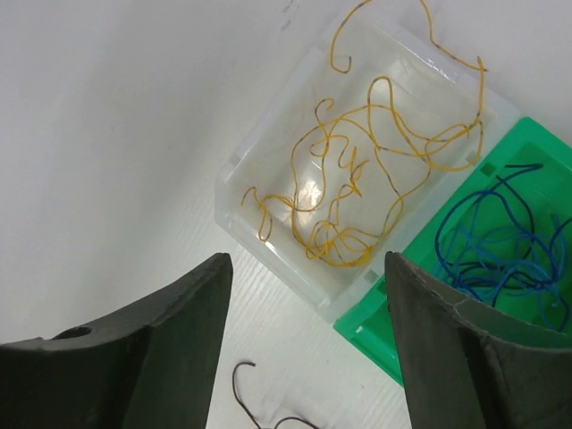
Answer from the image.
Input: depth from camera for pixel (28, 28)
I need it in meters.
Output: I'd estimate 0.388 meters.
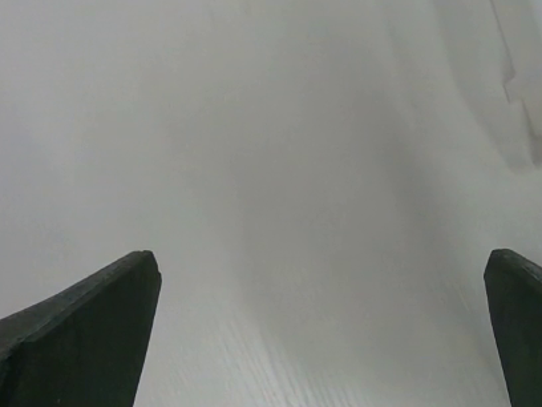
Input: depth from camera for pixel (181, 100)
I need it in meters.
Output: I'd estimate 0.386 meters.
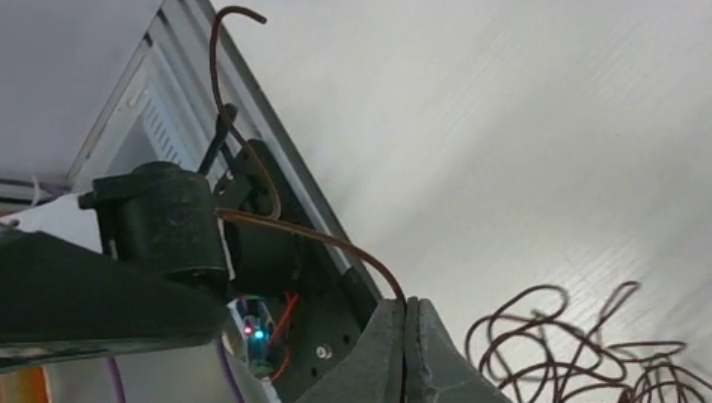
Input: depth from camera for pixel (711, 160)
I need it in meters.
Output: I'd estimate 0.305 meters.
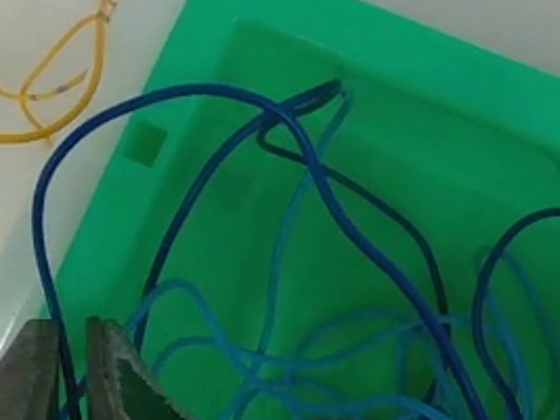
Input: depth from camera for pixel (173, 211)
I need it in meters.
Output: I'd estimate 0.208 meters.
